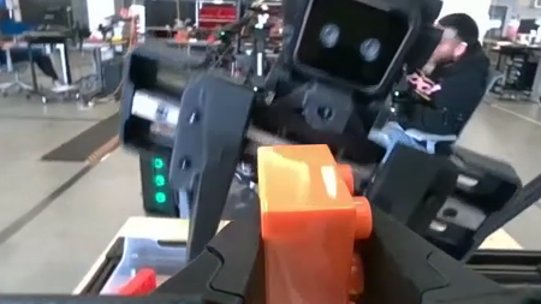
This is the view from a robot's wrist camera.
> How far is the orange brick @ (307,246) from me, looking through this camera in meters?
0.09
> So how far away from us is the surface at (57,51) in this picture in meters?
5.26
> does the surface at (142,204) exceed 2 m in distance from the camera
Yes
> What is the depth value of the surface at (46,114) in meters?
4.98
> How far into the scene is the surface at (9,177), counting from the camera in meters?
3.19
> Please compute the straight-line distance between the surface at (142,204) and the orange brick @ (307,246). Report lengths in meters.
2.84
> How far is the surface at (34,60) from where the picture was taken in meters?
5.26
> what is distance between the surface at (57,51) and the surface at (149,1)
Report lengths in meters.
1.46
